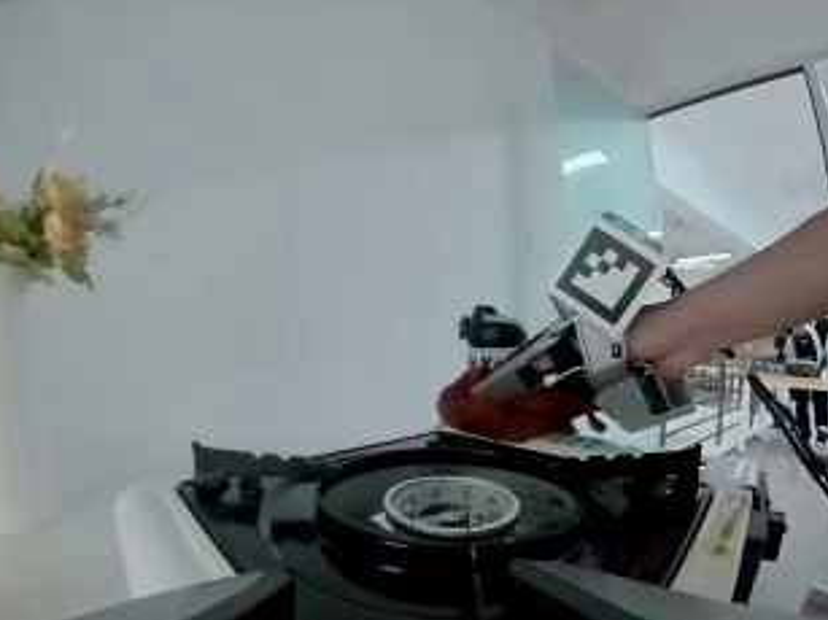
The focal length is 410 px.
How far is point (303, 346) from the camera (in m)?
1.107
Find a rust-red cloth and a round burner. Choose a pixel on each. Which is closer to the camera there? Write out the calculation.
Rust-red cloth: at (548, 411), depth: about 32.6 cm
Round burner: at (427, 508), depth: about 20.6 cm
Compare the depths: 20.6 < 32.6
Answer: round burner
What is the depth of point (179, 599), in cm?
7.1
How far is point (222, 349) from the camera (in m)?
0.999
